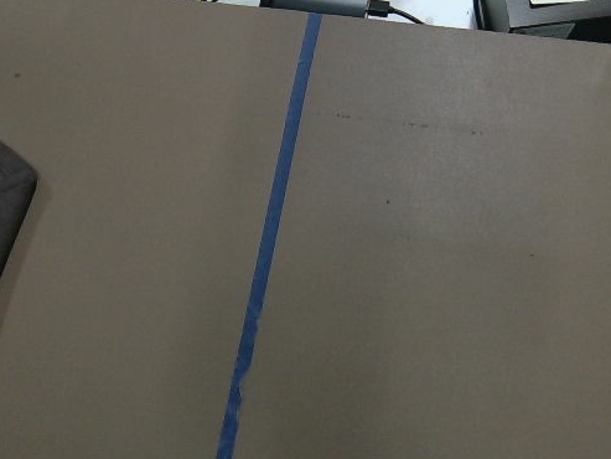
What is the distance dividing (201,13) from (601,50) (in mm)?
295

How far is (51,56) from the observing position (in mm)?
440

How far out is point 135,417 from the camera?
380 millimetres

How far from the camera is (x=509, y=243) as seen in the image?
14.68 inches

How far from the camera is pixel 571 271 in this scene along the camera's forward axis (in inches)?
14.36

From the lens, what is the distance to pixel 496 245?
374 mm

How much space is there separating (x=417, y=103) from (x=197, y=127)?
0.158 m

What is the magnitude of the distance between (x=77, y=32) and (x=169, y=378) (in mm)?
269

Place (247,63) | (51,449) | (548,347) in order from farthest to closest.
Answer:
(247,63) → (51,449) → (548,347)

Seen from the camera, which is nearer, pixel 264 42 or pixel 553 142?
pixel 553 142

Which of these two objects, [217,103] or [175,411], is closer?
[175,411]

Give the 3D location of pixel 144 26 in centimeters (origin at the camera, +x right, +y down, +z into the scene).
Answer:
(-12.2, -15.4, 43.6)

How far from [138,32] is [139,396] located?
0.263m

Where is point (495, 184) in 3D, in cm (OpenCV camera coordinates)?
(12.8, -3.1, 38.2)

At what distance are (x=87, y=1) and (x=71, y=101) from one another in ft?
0.272

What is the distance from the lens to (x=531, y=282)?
36.6cm

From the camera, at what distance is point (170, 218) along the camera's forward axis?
404mm

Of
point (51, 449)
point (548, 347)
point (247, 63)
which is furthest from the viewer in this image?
point (247, 63)

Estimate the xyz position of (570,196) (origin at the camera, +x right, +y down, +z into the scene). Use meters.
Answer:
(0.177, -0.022, 0.374)

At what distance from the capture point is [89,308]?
0.398 m

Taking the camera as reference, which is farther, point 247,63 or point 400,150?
point 247,63

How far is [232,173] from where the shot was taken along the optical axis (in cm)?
40.5

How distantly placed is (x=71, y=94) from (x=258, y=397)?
0.260 metres
